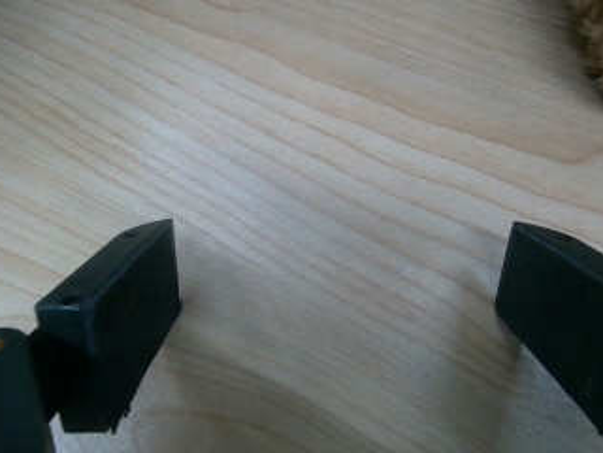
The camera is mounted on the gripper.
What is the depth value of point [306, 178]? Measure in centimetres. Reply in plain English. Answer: Along the camera's viewing axis, point [306, 178] is 12.0 centimetres out.
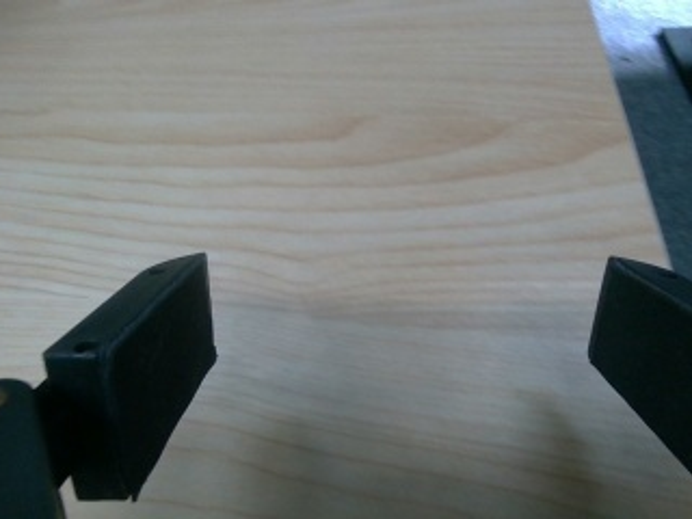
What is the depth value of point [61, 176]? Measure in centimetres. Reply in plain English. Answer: Along the camera's viewing axis, point [61, 176] is 17.4 centimetres out.
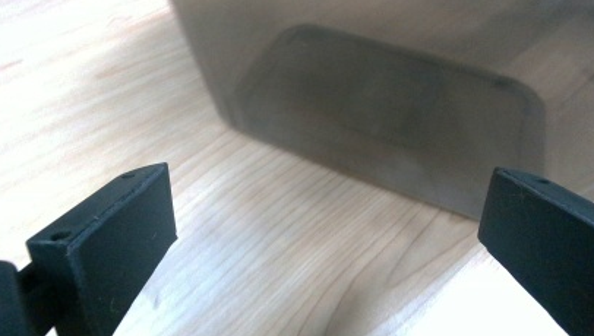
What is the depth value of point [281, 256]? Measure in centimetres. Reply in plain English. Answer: Along the camera's viewing axis, point [281, 256] is 15.3 centimetres out.
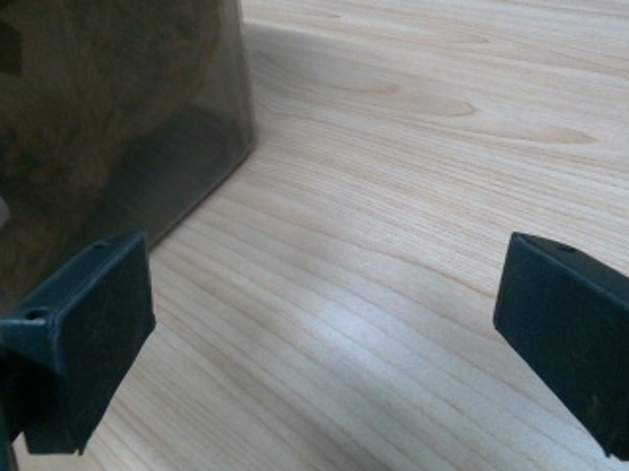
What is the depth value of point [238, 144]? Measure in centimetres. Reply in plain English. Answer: Along the camera's viewing axis, point [238, 144] is 20.2 centimetres out.
